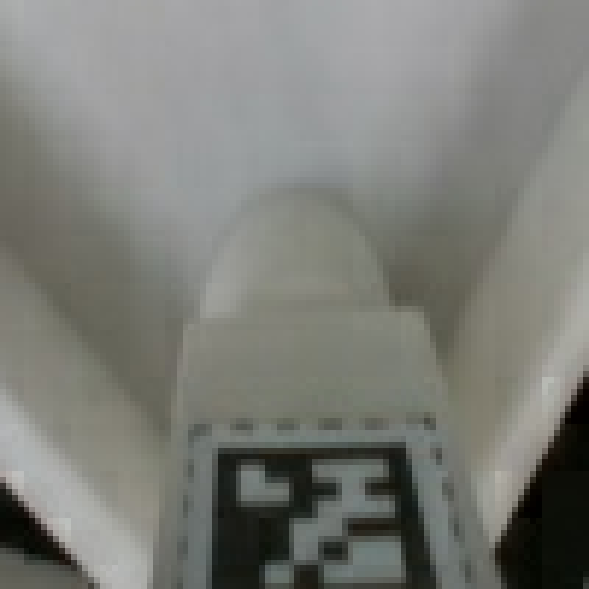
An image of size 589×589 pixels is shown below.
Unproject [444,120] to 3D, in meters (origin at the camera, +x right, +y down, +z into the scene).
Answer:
(0.024, -0.016, 0.150)

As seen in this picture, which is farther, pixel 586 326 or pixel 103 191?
pixel 103 191

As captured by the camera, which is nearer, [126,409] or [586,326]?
[586,326]

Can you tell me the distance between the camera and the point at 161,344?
0.507 ft

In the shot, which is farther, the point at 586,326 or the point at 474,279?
the point at 474,279

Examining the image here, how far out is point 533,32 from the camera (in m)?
0.15

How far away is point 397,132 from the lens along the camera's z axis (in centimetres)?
15.0

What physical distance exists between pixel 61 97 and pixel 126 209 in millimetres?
14

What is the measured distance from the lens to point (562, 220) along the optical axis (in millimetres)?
139

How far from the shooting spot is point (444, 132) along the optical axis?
0.15 metres

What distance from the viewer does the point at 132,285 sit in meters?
0.15

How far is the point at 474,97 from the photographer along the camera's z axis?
0.15 meters

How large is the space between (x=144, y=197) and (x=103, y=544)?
35mm

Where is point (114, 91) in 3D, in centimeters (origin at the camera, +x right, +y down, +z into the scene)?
(-2.8, -1.8, 14.7)

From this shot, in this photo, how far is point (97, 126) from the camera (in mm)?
148

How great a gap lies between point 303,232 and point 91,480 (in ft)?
0.13

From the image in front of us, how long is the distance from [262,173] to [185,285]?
0.65 inches

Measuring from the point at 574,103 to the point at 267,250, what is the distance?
0.05 metres

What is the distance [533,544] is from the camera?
0.17 m

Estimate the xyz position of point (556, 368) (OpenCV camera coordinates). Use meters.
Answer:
(0.036, 0.006, 0.130)

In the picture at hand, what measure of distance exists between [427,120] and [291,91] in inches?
0.86
